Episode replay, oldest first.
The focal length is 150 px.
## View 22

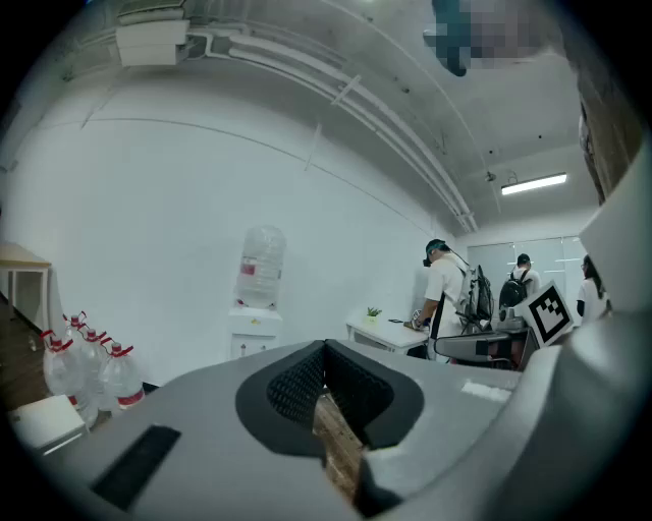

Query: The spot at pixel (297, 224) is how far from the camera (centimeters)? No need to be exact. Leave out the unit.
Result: 123
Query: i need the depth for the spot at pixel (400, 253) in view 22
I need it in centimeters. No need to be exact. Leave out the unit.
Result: 188
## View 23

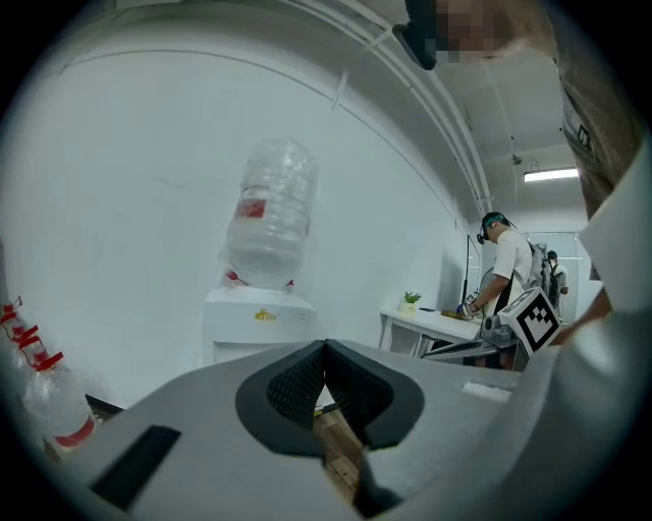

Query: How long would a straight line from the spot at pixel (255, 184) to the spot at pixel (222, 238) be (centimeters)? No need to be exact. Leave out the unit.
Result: 28
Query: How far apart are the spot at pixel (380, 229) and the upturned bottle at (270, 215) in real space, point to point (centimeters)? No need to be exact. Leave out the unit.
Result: 83
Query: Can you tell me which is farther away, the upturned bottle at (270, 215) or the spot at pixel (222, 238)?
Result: spot at pixel (222, 238)
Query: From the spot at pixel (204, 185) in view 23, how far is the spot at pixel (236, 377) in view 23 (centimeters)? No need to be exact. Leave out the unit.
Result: 73
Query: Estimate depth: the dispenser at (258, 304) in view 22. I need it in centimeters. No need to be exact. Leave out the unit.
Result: 85
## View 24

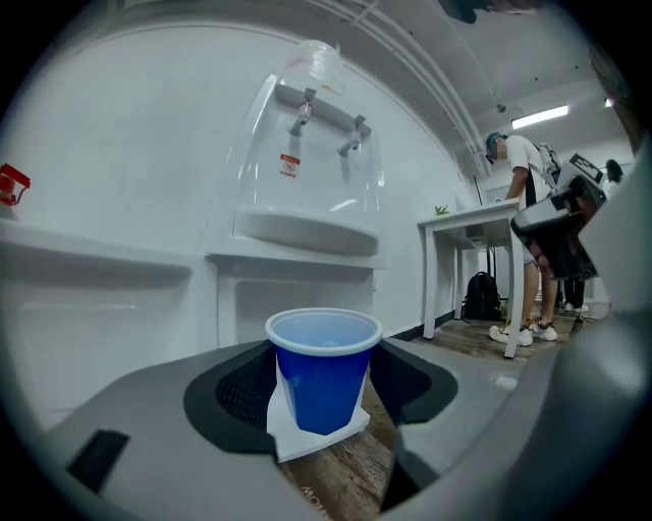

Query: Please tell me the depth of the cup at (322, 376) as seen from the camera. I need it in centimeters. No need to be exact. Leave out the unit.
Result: 8
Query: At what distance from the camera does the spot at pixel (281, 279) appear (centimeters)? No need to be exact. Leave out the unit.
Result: 22
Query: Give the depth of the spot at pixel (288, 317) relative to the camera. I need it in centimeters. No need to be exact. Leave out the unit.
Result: 11
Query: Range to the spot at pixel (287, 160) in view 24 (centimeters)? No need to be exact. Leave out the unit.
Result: 23
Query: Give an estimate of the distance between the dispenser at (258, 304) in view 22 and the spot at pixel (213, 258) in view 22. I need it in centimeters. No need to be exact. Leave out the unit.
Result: 46
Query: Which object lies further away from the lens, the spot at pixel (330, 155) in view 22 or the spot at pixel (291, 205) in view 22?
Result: spot at pixel (330, 155) in view 22
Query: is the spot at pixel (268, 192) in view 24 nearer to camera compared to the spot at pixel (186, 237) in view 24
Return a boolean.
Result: True
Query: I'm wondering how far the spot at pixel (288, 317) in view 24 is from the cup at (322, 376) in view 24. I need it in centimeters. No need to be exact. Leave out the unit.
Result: 5
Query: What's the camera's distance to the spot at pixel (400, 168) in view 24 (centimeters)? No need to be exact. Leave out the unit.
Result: 88
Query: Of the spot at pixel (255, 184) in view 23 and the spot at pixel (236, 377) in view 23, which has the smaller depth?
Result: spot at pixel (236, 377) in view 23
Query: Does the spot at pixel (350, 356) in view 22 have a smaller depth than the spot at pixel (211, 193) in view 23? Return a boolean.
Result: True
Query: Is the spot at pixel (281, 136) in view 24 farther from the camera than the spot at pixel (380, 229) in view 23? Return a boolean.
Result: False
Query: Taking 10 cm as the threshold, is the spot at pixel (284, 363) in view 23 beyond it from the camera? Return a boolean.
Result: False
